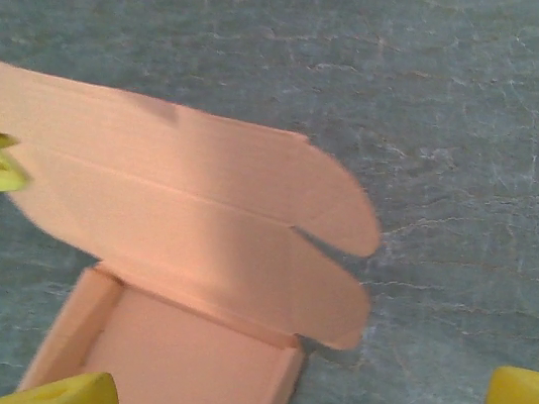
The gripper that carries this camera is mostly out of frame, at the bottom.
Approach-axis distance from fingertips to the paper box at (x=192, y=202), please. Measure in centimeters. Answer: Looks like 9.2 cm.
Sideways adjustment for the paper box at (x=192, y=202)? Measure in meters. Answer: Roughly 0.047 m left for the paper box at (x=192, y=202).
